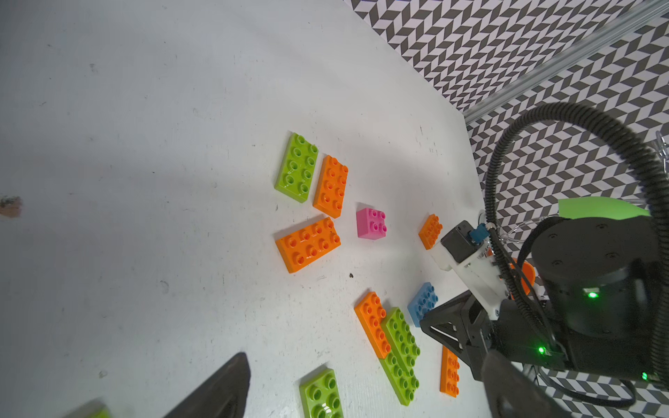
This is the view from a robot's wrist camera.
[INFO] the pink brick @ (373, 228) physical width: 3.6 centimeters
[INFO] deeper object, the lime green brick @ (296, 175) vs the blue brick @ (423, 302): The blue brick
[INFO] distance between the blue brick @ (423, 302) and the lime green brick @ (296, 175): 24.7 centimeters
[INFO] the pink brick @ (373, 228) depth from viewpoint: 28.2 centimeters
